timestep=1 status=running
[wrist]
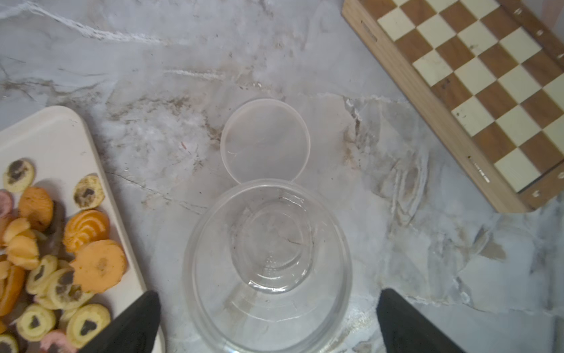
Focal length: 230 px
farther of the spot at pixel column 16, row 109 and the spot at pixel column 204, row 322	the spot at pixel column 16, row 109
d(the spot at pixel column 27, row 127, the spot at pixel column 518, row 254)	47.9 centimetres
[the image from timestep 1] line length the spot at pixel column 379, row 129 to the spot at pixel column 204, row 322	23.1 centimetres
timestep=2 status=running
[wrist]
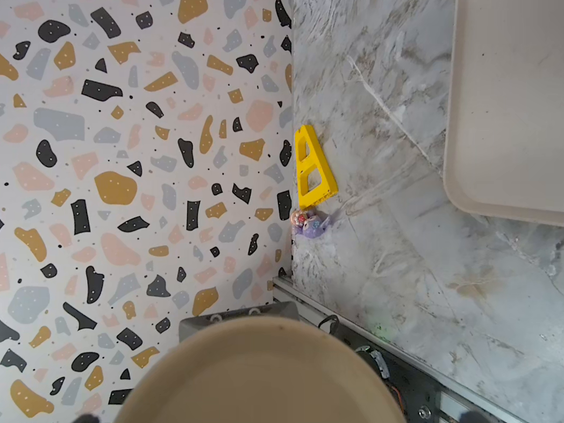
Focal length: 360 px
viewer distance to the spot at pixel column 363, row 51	49.3 centimetres
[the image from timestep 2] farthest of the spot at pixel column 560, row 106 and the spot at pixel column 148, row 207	the spot at pixel column 148, row 207
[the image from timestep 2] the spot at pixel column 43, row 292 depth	57.8 centimetres
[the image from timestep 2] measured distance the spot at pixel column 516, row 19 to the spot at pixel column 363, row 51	20.2 centimetres
